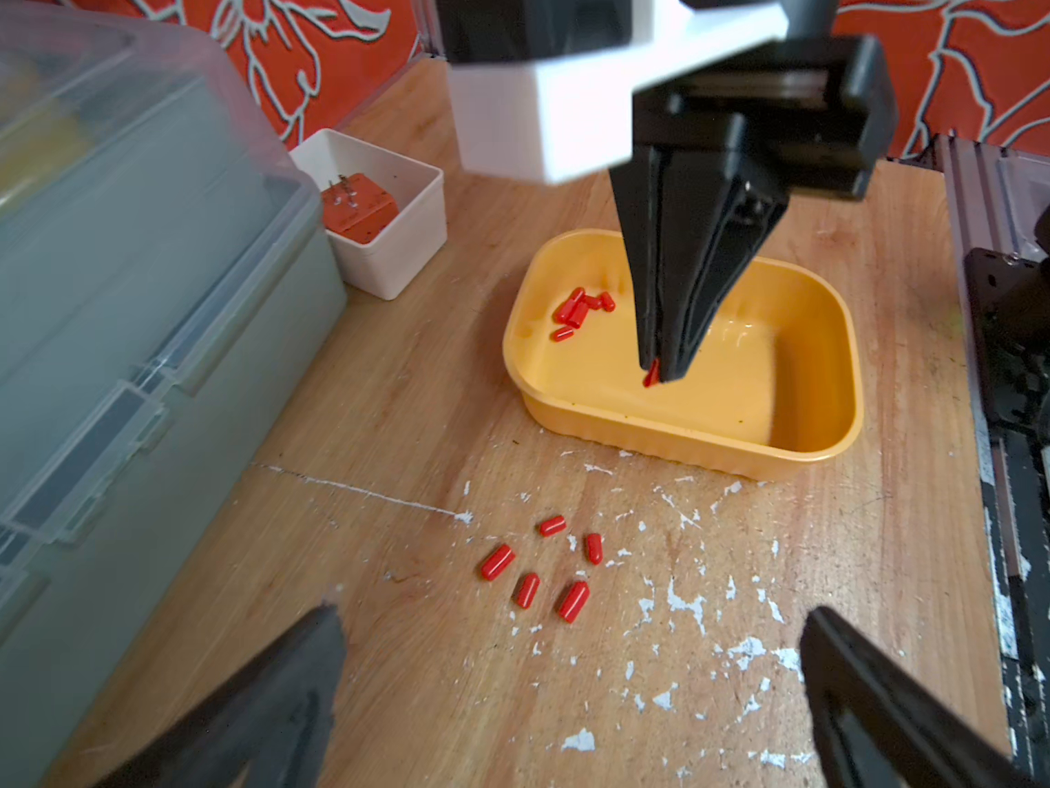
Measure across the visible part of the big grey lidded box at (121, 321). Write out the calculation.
True size ≈ 33.0 cm
Edges: (121, 18), (121, 659)
Size in pixels = 659 - 18 = 641 px
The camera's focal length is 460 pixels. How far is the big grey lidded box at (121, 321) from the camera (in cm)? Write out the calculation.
Depth = focal length · true size / size in pixels = 460 · 33.0 / 641 = 23.7 cm
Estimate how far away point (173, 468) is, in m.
0.27
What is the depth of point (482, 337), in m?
0.41
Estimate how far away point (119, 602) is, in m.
0.26
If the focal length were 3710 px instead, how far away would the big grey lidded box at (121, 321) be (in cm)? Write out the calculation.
Depth = focal length · true size / size in pixels = 3710 · 33.0 / 641 = 191.0 cm
